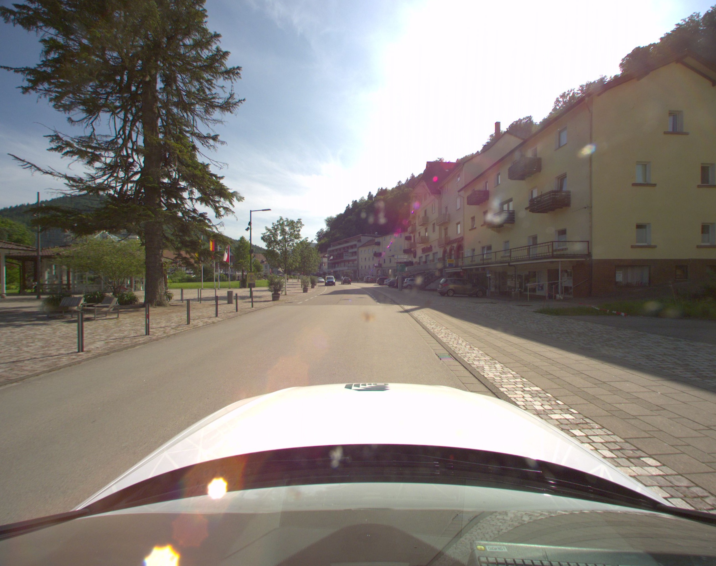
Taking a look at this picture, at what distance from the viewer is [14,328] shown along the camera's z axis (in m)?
8.07

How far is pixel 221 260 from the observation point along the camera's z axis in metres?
16.6

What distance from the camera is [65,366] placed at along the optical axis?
516 cm

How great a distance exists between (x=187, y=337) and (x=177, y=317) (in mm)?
4211

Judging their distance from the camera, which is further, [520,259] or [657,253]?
[520,259]

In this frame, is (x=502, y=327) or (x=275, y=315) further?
(x=275, y=315)

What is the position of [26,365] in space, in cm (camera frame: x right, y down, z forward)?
(-633, 157, 505)

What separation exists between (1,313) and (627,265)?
103ft

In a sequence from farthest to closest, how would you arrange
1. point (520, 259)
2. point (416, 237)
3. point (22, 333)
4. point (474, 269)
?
point (416, 237) → point (474, 269) → point (520, 259) → point (22, 333)

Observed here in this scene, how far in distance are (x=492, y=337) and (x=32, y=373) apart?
31.4 ft

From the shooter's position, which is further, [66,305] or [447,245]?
[447,245]

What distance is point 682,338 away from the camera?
6.07 m

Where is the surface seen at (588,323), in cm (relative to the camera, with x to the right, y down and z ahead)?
(696, 128, 826)

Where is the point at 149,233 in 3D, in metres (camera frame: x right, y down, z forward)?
(-10.71, -2.38, 13.45)

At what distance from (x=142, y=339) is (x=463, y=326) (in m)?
9.30

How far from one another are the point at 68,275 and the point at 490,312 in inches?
1322

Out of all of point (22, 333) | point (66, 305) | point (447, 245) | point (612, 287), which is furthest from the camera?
point (447, 245)

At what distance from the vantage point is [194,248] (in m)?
16.2

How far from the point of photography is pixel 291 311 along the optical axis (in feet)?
42.6

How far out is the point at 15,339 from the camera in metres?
6.84

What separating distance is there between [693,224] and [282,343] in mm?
25212

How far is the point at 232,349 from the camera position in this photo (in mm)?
5995

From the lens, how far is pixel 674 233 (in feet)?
54.3
